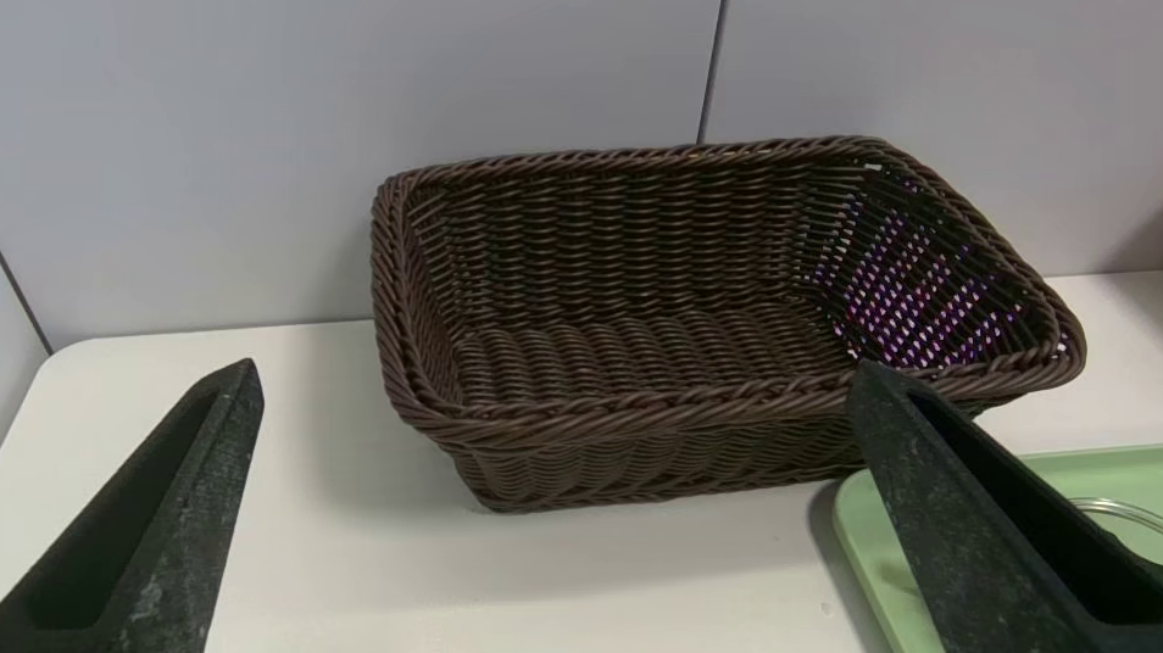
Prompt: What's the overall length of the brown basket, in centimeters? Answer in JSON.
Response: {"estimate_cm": 30.0}

